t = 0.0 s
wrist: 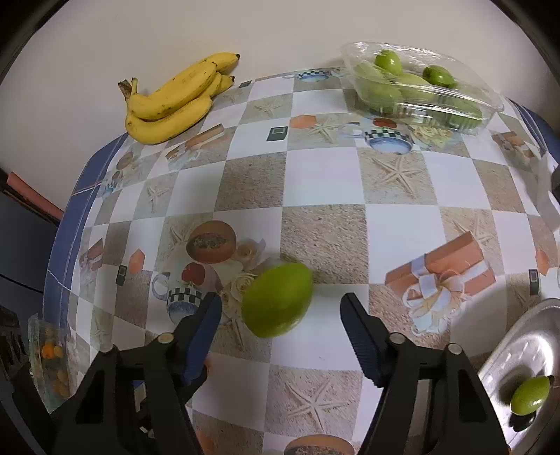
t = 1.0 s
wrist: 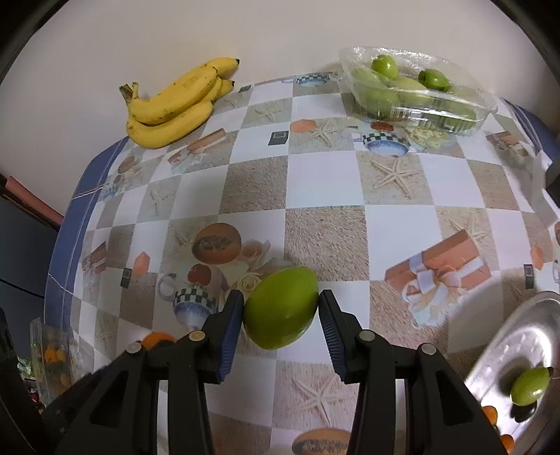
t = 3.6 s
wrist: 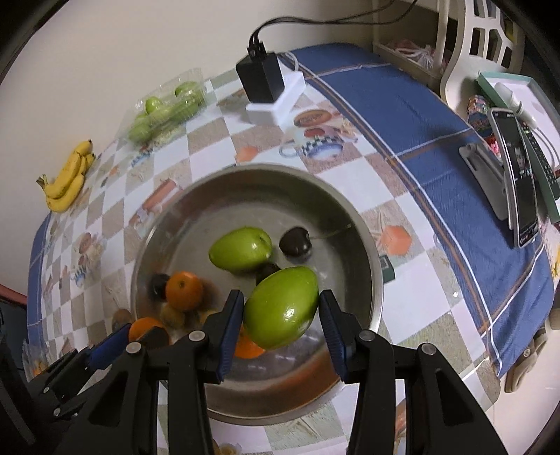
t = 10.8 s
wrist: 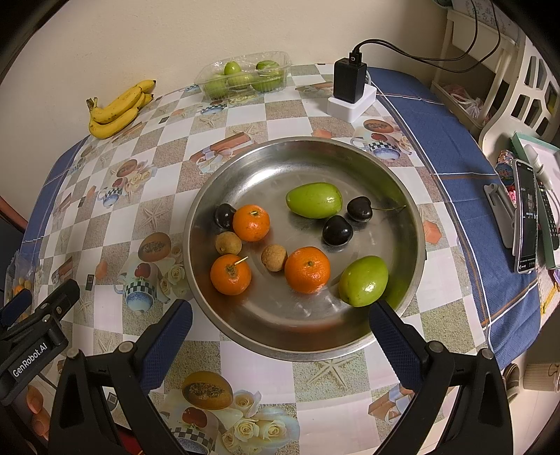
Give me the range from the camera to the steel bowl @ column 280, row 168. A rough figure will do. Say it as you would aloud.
twenty-five centimetres

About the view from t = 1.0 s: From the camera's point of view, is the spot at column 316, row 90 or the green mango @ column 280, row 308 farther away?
the spot at column 316, row 90

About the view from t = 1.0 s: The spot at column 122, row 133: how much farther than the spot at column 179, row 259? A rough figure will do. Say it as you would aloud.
seventeen centimetres

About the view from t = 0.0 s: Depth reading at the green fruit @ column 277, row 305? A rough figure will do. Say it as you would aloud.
twelve centimetres

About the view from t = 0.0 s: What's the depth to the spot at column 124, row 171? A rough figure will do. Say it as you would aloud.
twenty-nine centimetres

